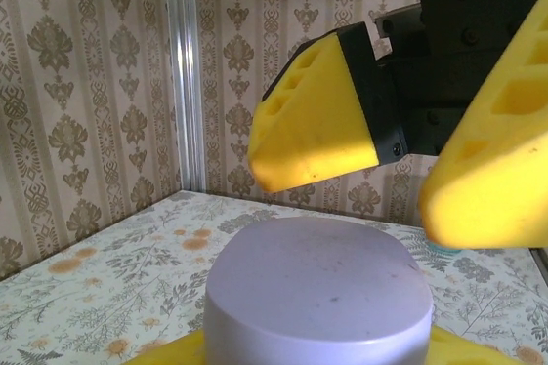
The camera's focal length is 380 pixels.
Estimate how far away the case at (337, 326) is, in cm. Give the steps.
Actual size ≈ 3.5 cm
Edge pixels: (203, 326), (431, 326)
Apparent size = 431 − 203 = 228 px
Distance from the camera = focal length × actual size ÷ apparent size = 380 × 3.5 ÷ 228 = 5.8 cm
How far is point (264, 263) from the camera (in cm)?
6.6
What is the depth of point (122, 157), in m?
0.69
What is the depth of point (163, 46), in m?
0.75
